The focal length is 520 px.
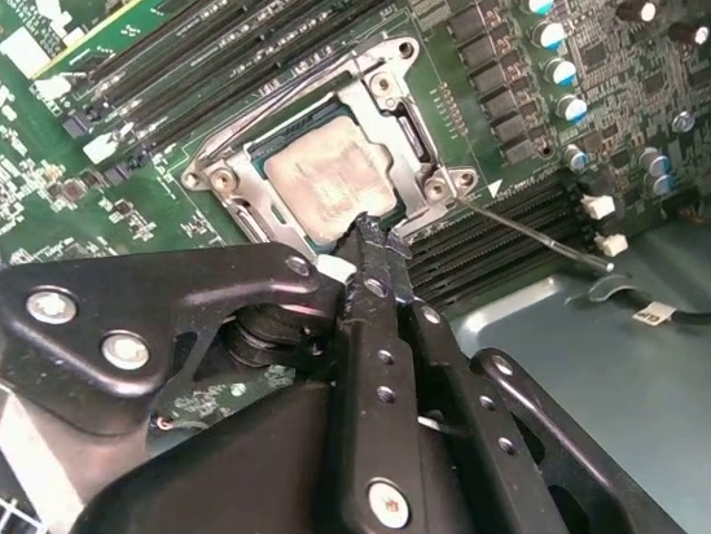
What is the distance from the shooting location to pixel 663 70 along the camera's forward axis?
0.633 feet

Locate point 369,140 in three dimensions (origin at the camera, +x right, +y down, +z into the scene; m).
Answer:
(0.005, -0.047, 0.192)

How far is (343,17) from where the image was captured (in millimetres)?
174

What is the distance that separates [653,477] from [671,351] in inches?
1.93

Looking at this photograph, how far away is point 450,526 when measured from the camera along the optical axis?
0.071 m

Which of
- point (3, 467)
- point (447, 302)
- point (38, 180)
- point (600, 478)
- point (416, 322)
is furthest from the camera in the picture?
point (447, 302)

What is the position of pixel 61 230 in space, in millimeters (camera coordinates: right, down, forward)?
(-124, -16, 211)

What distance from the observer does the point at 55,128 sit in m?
0.189

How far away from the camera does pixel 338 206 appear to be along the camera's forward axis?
204 millimetres

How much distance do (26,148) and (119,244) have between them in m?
0.050

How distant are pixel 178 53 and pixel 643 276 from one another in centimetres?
19.8

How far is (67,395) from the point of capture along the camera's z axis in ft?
0.205

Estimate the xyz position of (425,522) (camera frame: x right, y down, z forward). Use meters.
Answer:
(0.009, 0.031, 0.062)

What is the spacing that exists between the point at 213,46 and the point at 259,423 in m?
0.147

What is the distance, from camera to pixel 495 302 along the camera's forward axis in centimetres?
24.3

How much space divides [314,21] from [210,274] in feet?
0.388

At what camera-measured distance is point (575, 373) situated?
0.198 meters

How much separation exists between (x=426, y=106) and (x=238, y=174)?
7.5 cm

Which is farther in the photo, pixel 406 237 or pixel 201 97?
pixel 406 237

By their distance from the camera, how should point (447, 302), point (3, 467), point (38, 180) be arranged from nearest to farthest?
point (3, 467), point (38, 180), point (447, 302)

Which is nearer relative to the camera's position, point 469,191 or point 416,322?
point 416,322

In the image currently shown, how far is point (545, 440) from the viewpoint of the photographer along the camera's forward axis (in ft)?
0.336
